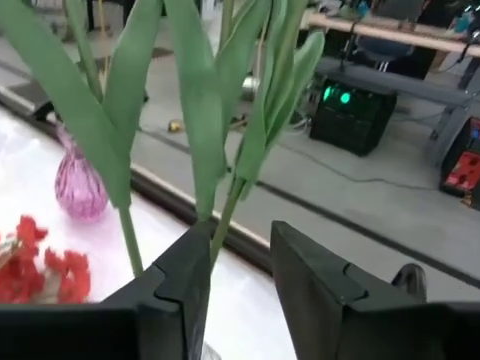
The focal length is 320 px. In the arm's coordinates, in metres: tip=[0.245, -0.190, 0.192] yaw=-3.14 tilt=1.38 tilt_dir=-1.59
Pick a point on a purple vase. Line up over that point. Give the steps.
Purple vase: pixel (80, 191)
Going straight down, the gripper lands: below the image
Offset right in the image ≈ -0.143 m
Offset up in the image ≈ 0.215 m
Image right, in the arm's axes = (cos(yaw), sin(yaw)) = (cos(-3.14), sin(-3.14)) = (-1.000, -0.002)
Image up, in the arm's axes = (-sin(yaw), cos(yaw)) = (0.002, -1.000)
Move = offset right · image right + offset up · image up = -0.143 · (-1.000, -0.002) + 0.215 · (0.002, -1.000) = (0.143, -0.215) m
Goal = tip + move = (0.245, -0.190) + (0.143, -0.215) = (0.388, -0.405) m
Length of the move = √(0.143² + (-0.215)²) = 0.258 m
Already lined up (within 0.02 m)? 0.258 ≥ 0.02, so no
